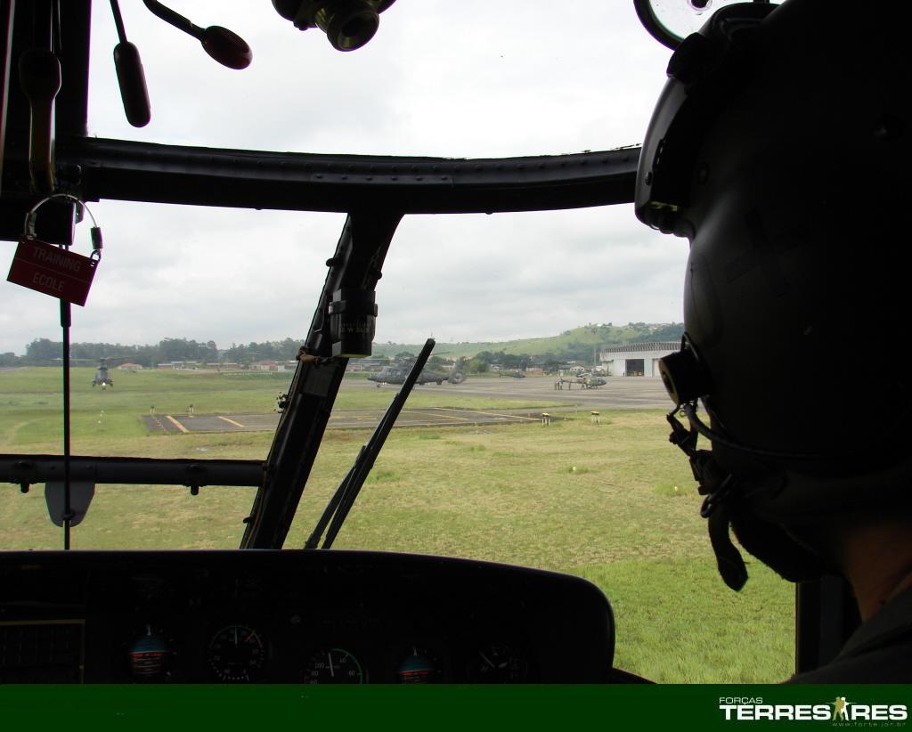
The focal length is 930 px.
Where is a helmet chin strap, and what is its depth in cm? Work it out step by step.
Position in the image: (737, 515)
Endpoints: (667, 415), (791, 581)
Size in pixels = sqrt((791 - 667)^2 + (581 - 415)^2) = 207 px
True size: about 18.2 cm
Distance from the camera = focal length * true size / size in pixels = 930 * 18.2 / 207 = 81.8 cm
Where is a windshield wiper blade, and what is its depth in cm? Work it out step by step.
Position in the image: (366, 460)
Endpoints: (314, 548), (433, 340)
Size in pixels = sqrt((433 - 314)^2 + (548 - 340)^2) = 240 px
True size: about 40.1 cm
Distance from the camera = focal length * true size / size in pixels = 930 * 40.1 / 240 = 155.4 cm
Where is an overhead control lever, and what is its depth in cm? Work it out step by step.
Position in the image: (39, 114)
Endpoints: (39, 48), (43, 192)
Size in pixels = sqrt((43 - 39)^2 + (192 - 48)^2) = 144 px
True size: about 16.7 cm
Distance from the camera = focal length * true size / size in pixels = 930 * 16.7 / 144 = 107.9 cm
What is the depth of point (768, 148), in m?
0.739
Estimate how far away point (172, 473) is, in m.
1.666
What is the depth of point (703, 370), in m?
0.787
